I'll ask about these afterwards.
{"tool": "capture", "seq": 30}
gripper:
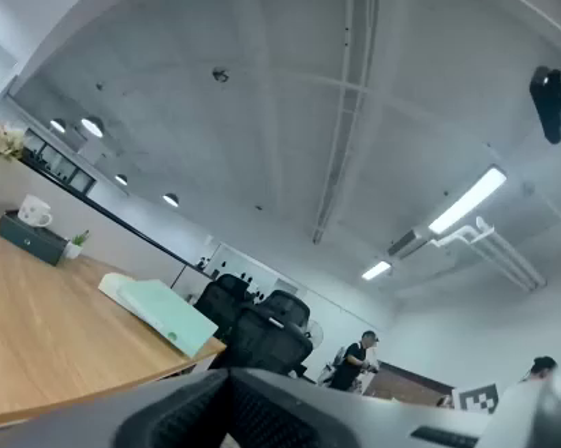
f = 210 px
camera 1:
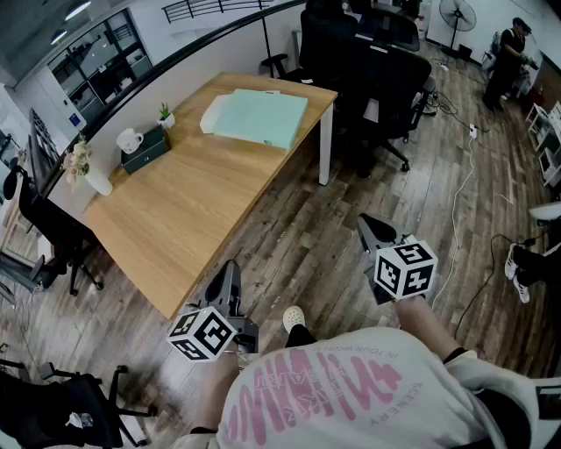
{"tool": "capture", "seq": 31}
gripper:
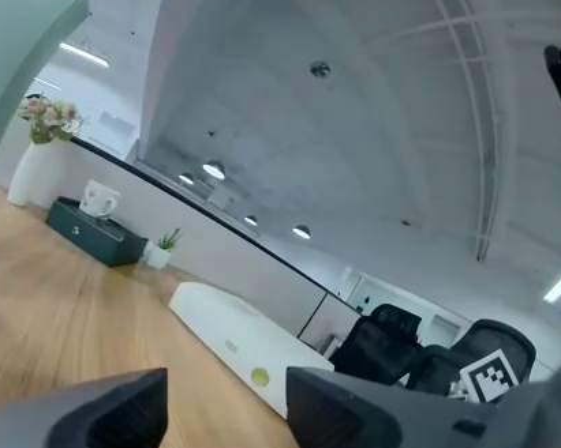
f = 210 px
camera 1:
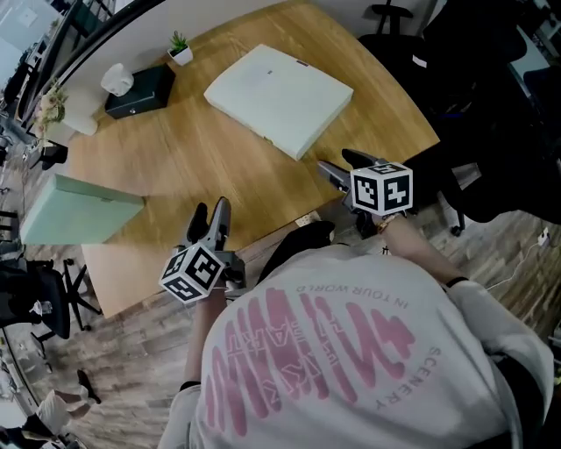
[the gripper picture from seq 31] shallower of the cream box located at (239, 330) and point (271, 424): point (271, 424)
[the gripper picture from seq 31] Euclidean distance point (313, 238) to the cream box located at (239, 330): 19.8 feet
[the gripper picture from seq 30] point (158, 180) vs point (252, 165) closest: point (252, 165)
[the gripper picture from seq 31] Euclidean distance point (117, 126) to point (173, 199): 16.2 feet
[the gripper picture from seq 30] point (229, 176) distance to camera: 15.9 feet
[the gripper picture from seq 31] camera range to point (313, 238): 20.4 feet
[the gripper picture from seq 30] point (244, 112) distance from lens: 10.6 feet
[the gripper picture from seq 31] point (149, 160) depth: 17.4 feet
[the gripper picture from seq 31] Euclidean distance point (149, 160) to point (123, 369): 21.8 feet
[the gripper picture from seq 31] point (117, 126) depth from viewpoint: 12.0 feet
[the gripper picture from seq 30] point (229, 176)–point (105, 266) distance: 14.0 feet
